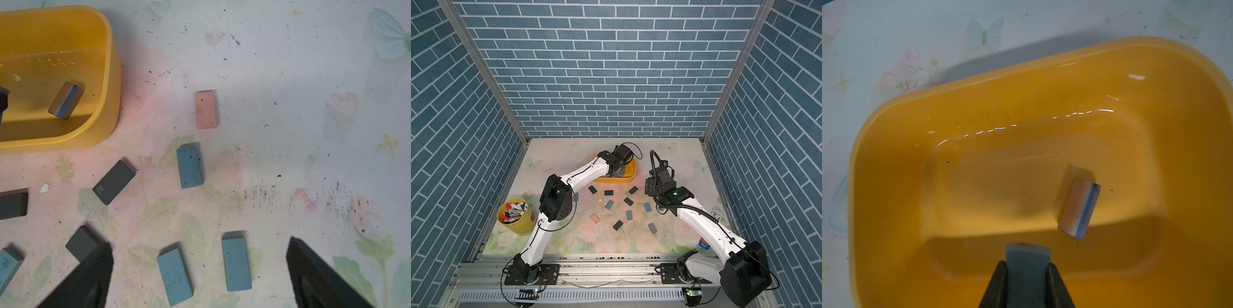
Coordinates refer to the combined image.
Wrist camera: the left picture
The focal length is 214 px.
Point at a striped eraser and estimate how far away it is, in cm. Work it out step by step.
Pixel: (66, 100)
Endpoints: (56, 116), (77, 82)
Size in the image = √((77 − 56)² + (116 − 82)²) = 40 px
Actual size ≈ 4.9 cm
Distance = focal length × actual size ÷ size in the image = 214 × 4.9 ÷ 40 = 26.2 cm
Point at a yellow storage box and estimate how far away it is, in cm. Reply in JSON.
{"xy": [106, 61], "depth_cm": 23.8}
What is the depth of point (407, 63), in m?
0.295
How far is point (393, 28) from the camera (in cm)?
31.4
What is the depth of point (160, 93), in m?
0.295
